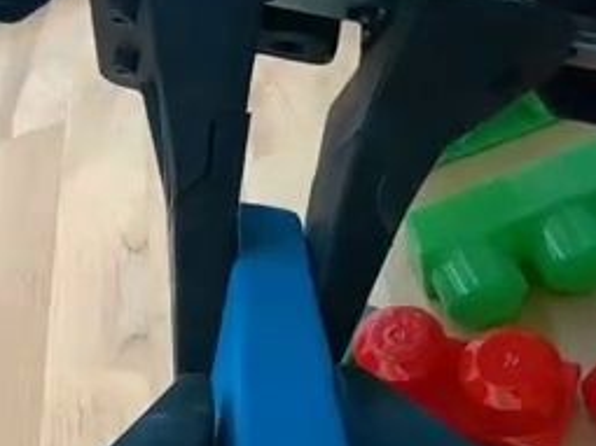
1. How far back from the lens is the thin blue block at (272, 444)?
8.5 centimetres
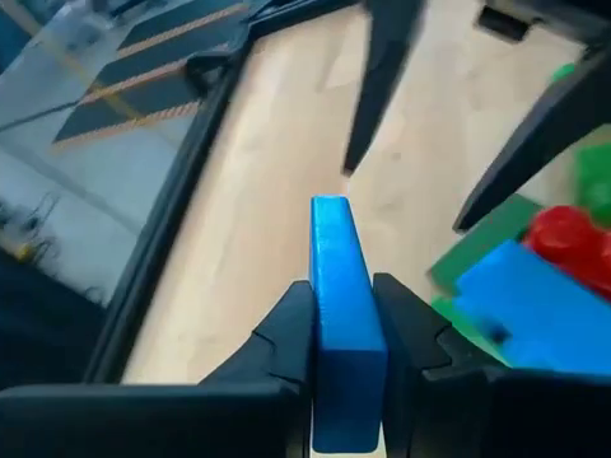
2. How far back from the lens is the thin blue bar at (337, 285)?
9.8 centimetres
